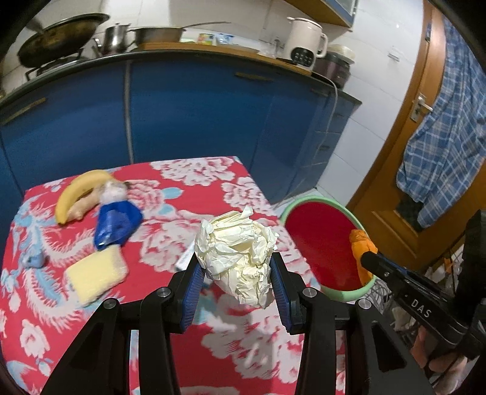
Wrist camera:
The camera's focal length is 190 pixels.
The camera sees the orange wad at a depth of 175 mm.
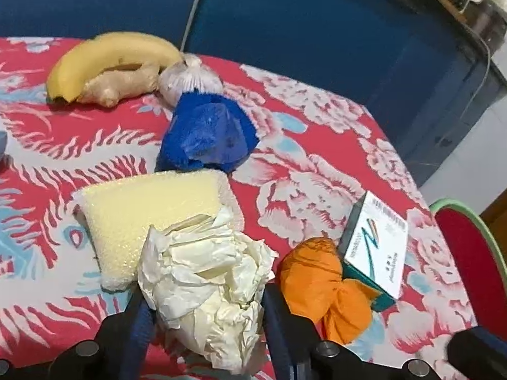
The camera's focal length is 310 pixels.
The camera sees the orange wad at [323, 293] at a depth of 153 mm.
